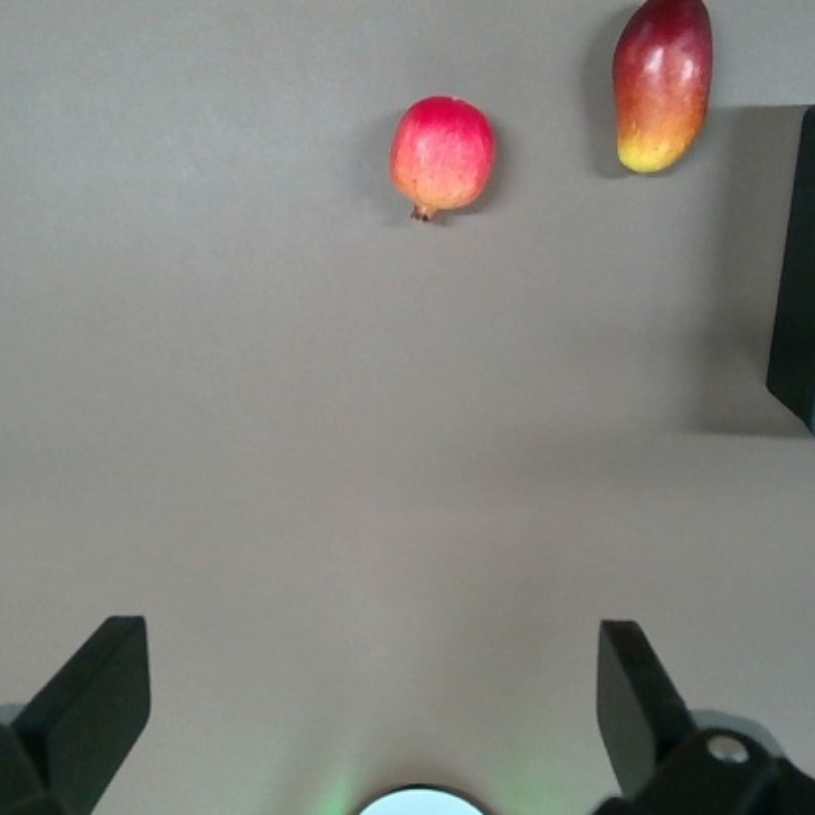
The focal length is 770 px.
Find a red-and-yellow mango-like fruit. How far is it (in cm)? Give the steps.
Location: (662, 62)
Edge pixels: (614, 79), (711, 79)
Size in the image = 711 - 614 = 97 px
True size ≈ 6.4 cm
Distance from the camera = focal length × true size / size in the image = 770 × 6.4 / 97 = 50.8 cm
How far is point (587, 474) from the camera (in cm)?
63.3
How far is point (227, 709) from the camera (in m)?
0.696
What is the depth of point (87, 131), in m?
0.594
